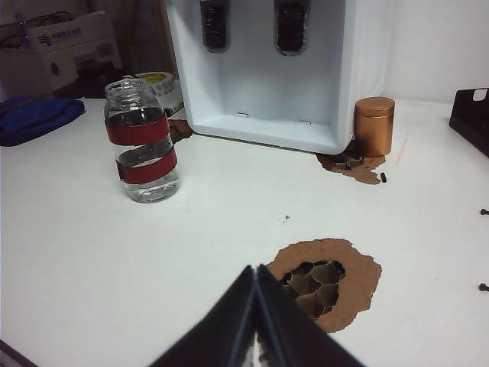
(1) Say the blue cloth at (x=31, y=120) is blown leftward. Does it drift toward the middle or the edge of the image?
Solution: the edge
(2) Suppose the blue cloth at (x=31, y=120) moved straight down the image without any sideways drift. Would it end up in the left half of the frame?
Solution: yes
